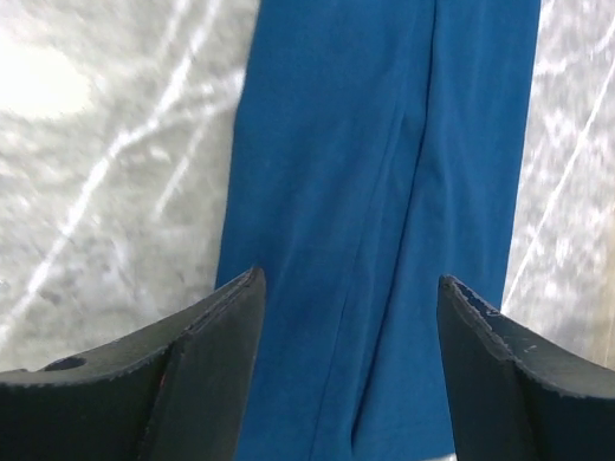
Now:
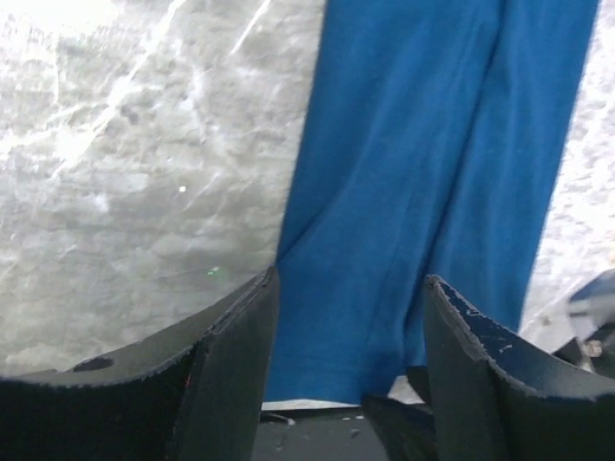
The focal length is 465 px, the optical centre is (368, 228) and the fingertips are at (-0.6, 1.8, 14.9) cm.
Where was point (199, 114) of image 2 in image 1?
[125, 281]
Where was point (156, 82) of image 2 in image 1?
[77, 260]
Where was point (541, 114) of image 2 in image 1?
[481, 195]
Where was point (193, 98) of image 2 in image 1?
[117, 268]
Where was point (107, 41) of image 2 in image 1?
[22, 234]
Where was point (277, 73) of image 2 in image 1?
[203, 228]
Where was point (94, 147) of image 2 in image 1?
[15, 334]
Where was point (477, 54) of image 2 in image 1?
[403, 149]
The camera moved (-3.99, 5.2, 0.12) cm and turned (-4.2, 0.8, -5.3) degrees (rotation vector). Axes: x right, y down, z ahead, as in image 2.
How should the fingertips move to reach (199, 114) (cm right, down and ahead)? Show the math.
In image 1: (125, 281)
Lens distortion: small
With the camera's turn undone = (125, 281) rotated by (4.2, -0.8, 5.3) degrees = (115, 224)
Disparity in y = 224 − 114 = 110 px
Pixels from centre = 224 − 228 = -4 px
Depth = (focal length × move down − pixels from centre × move ahead) ÷ disparity = (465 × 5.2 − (-4) × 0.12) ÷ 110 = (2418 − (-0.48)) ÷ 110 = 2418.48 ÷ 110 = 22.0 cm
Right of the camera = (x − centre x) × depth ÷ focal length = (199 − 368) × 22.0 ÷ 465 = -8.0 cm
Down from the camera = (y − centre y) × depth ÷ focal length = (114 − 228) × 22.0 ÷ 465 = -5.4 cm
From the fingertips = (right, down, depth) − fingertips = (-8.0, -5.4, 22.0) − (-0.6, 1.8, 14.9) = (-7.4, -7.2, 7.1) cm
Is that point where the fingertips would close? no
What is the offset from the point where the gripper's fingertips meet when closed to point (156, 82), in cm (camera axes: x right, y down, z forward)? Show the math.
In image 1: (77, 260)
Lens distortion: small
With the camera's turn undone = (77, 260) rotated by (4.2, -0.8, 5.3) degrees = (68, 199)
Disparity in y = 199 − 82 = 117 px
Pixels from centre = 199 − 228 = -29 px
Depth = (focal length × move down − pixels from centre × move ahead) ÷ disparity = (465 × 5.2 − (-29) × 0.12) ÷ 117 = (2418 − (-3.48)) ÷ 117 = 2421.48 ÷ 117 = 20.7 cm
Right of the camera = (x − centre x) × depth ÷ focal length = (156 − 368) × 20.7 ÷ 465 = -9.4 cm
Down from the camera = (y − centre y) × depth ÷ focal length = (82 − 228) × 20.7 ÷ 465 = -6.5 cm
From the fingertips = (right, down, depth) − fingertips = (-9.4, -6.5, 20.7) − (-0.6, 1.8, 14.9) = (-8.8, -8.3, 5.8) cm
Is that point where the fingertips would close? no
